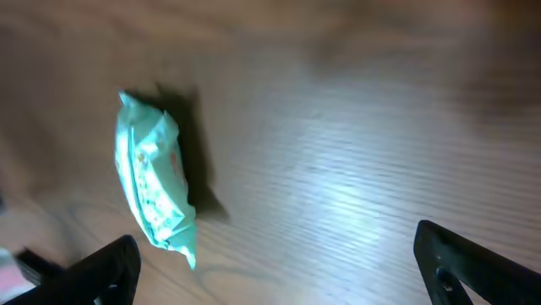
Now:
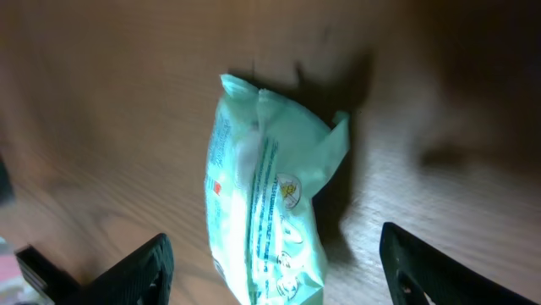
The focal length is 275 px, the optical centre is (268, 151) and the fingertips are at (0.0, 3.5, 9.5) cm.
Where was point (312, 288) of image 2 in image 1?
[178, 218]
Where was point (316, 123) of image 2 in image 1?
[158, 113]
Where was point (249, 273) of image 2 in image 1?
[143, 216]
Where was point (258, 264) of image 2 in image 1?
[145, 208]
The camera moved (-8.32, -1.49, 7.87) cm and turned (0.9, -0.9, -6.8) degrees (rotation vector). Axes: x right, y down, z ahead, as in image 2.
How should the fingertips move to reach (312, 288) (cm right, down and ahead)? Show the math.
In image 1: (178, 218)
Lens distortion: small
With the camera's turn undone = (178, 218) rotated by (-0.9, 0.9, 6.8) degrees = (175, 211)
Parallax in x = 175 - 312 = -137 px
Pixels from centre = 175 - 268 = -93 px
Depth = (focal length · move right - pixels from centre · move ahead) / parallax = (275 · (-8.32) - (-93) · 7.87) / (-137) = (-2288 - (-731.91)) / (-137) = -1556.09 / (-137) = 11.4 cm
Right of the camera = (x - centre x) · depth / focal length = (312 - 268) · 11.4 / 275 = 1.8 cm
Down from the camera = (y - centre y) · depth / focal length = (288 - 151) · 11.4 / 275 = 5.7 cm
Offset = (right, down, depth) - fingertips = (1.8, 5.7, 11.4) - (0.0, 3.5, 9.5) = (1.8, 2.2, 1.9) cm
Would the fingertips close on that exact spot? no
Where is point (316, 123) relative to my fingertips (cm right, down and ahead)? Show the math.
In image 1: (158, 113)
Lens distortion: small
With the camera's turn undone = (158, 113) rotated by (-0.9, 0.9, 6.8) degrees = (168, 105)
Parallax in x = 168 - 316 = -148 px
Pixels from centre = 168 - 268 = -100 px
Depth = (focal length · move right - pixels from centre · move ahead) / parallax = (275 · (-8.32) - (-100) · 7.87) / (-148) = (-2288 - (-787)) / (-148) = -1501 / (-148) = 10.1 cm
Right of the camera = (x - centre x) · depth / focal length = (316 - 268) · 10.1 / 275 = 1.8 cm
Down from the camera = (y - centre y) · depth / focal length = (123 - 151) · 10.1 / 275 = -1.0 cm
Offset = (right, down, depth) - fingertips = (1.8, -1.0, 10.1) - (0.0, 3.5, 9.5) = (1.8, -4.5, 0.6) cm
Would the fingertips close on that exact spot? no
